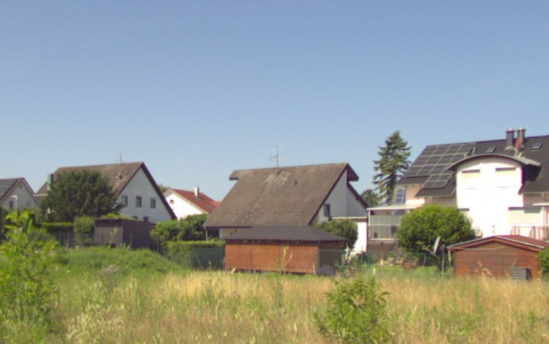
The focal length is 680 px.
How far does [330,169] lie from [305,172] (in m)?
2.80

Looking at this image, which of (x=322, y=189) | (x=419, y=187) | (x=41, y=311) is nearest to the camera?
(x=41, y=311)

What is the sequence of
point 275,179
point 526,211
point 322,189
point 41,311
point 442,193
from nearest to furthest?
point 41,311, point 526,211, point 442,193, point 322,189, point 275,179

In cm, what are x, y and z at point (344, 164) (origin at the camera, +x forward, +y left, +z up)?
(6621, -644, 56)

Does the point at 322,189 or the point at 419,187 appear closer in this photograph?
the point at 419,187

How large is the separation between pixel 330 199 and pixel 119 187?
26.9 meters

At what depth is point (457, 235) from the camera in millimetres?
36694

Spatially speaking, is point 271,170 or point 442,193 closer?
point 442,193

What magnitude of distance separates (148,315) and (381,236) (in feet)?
154

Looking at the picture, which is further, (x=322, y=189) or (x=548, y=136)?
(x=322, y=189)

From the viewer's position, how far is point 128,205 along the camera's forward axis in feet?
256

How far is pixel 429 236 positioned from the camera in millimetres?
36979

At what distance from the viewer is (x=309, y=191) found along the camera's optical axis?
211 feet

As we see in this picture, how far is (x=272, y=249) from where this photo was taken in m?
39.7

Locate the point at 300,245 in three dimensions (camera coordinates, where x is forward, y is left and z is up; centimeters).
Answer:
(3867, -141, -404)

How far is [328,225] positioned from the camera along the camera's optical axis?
54.9 m

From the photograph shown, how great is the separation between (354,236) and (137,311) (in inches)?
1867

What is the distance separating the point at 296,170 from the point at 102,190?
19.5m

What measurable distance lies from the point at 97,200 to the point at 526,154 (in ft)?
121

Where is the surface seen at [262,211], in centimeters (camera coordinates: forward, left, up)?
(6480, 127, -364)

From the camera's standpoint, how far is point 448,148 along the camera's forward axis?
61766mm

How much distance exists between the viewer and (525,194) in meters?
51.4

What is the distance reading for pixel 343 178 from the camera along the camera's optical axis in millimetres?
66006
